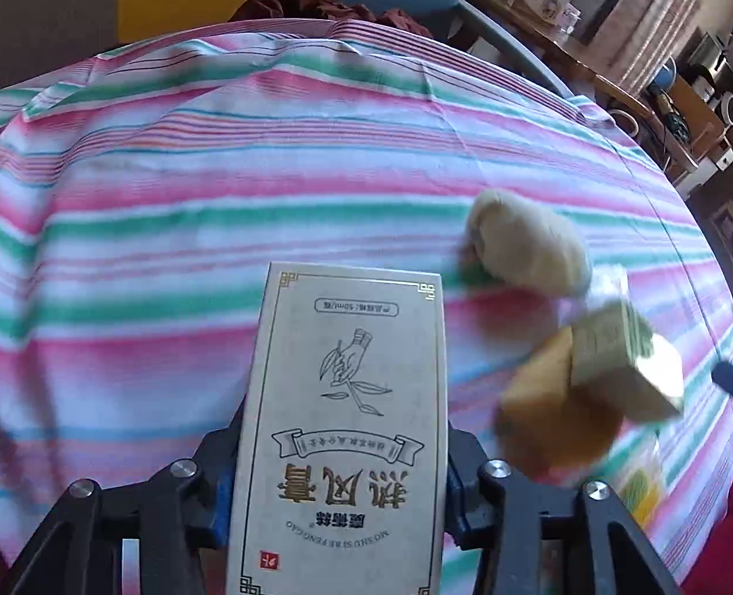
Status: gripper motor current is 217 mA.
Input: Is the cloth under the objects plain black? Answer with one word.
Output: No
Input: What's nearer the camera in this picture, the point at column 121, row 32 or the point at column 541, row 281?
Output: the point at column 541, row 281
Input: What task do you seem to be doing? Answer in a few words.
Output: Picking up a small box
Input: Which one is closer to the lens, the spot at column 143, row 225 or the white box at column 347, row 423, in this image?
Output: the white box
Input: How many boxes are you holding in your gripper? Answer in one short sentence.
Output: You asked about my gripper, and it is holding one box.
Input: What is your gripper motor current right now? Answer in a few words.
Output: 217 mA
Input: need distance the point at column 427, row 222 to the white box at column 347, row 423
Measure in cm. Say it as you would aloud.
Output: fourteen centimetres
